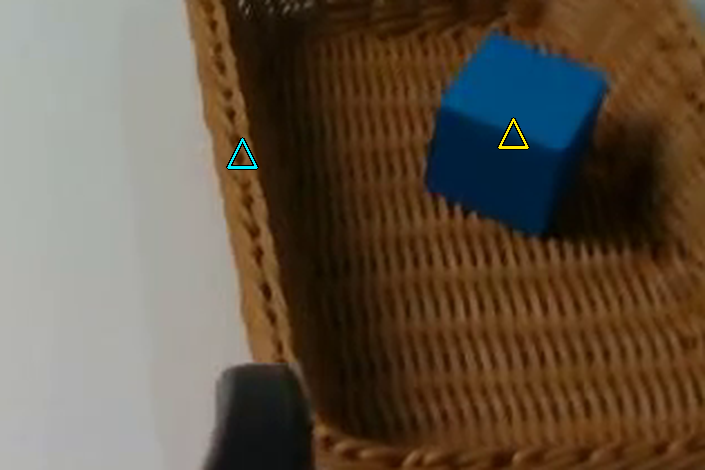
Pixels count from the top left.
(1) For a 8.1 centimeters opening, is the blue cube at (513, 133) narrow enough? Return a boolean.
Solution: True
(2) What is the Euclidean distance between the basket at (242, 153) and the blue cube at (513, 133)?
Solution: It comes to 10.1 centimeters.
